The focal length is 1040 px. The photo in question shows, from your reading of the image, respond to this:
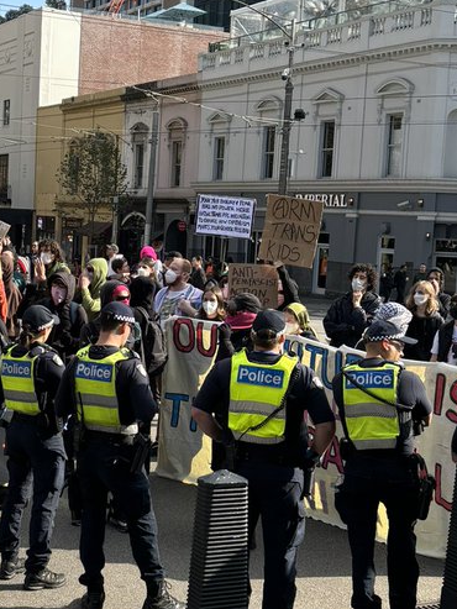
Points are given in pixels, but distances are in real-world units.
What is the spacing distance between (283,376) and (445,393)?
2623mm

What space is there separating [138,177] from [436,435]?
44498 mm

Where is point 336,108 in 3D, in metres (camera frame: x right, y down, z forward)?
(4.10, -7.56, 40.82)

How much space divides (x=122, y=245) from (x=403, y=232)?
54.2ft

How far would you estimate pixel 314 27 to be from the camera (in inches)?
1671

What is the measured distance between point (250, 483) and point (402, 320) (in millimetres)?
4801

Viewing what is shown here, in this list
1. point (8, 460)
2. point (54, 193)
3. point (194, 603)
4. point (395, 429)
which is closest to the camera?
point (194, 603)

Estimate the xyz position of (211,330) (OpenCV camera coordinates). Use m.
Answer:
(-0.16, 0.24, 9.75)

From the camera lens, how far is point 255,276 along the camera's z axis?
1263 centimetres

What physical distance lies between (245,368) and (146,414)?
641 mm

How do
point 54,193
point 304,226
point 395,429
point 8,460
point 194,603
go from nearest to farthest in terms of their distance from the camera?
point 194,603, point 395,429, point 8,460, point 304,226, point 54,193

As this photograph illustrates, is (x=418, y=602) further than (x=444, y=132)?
No

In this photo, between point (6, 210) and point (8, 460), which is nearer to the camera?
point (8, 460)

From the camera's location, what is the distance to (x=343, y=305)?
11674mm

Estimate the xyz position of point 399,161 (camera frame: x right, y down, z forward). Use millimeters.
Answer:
(6035, -5117, 38116)

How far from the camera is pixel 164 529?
8375 mm

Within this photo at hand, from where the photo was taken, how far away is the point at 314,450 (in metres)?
6.14

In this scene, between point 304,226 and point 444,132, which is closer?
point 304,226

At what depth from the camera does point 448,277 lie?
122 ft

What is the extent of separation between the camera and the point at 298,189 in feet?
136

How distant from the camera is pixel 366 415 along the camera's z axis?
6.18 meters

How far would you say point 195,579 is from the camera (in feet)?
16.1

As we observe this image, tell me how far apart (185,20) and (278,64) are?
22.8 metres
